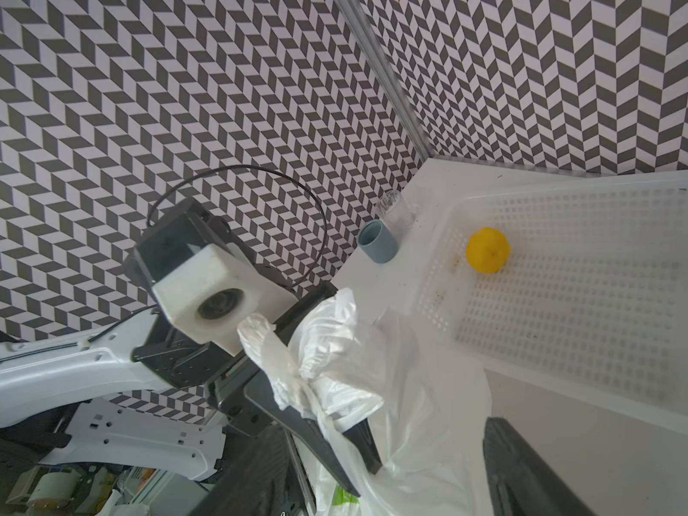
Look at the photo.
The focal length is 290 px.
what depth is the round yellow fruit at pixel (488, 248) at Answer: 0.465 m.
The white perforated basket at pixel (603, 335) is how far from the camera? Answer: 0.353 m.
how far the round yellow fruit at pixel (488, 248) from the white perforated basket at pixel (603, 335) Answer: 0.185 m.
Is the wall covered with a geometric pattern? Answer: Yes, it is.
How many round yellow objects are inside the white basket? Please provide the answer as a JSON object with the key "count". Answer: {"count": 1}
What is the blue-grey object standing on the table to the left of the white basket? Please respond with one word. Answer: Cup
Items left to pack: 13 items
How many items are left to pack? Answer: There are 13 items left to pack.
